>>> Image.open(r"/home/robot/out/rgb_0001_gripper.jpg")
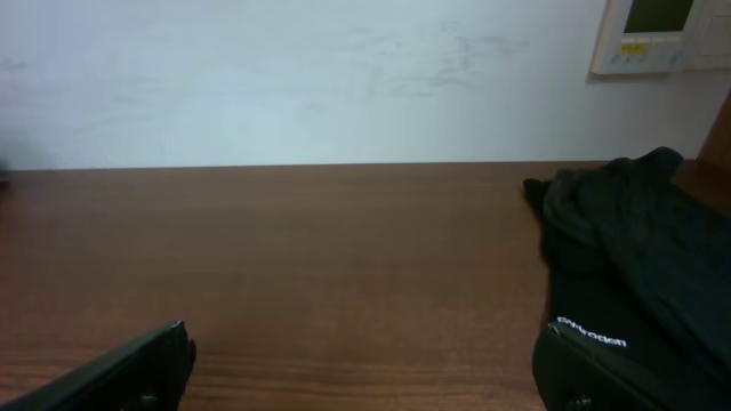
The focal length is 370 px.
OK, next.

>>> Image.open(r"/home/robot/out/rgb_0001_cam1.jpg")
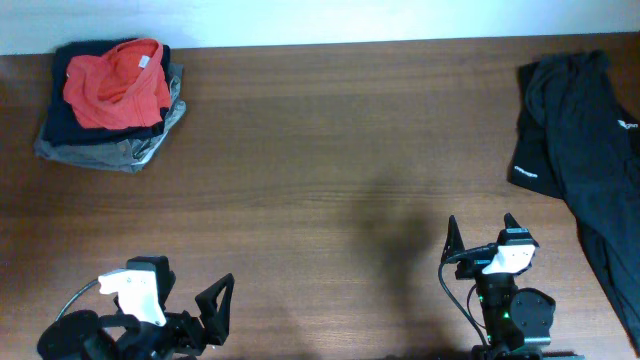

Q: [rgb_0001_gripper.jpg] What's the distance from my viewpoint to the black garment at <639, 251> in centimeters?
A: 36.6
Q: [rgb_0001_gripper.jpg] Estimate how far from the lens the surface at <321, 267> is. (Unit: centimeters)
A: 39.6
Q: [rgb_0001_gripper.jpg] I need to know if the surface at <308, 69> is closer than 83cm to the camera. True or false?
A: True
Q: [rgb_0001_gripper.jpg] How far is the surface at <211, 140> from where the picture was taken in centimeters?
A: 61.6
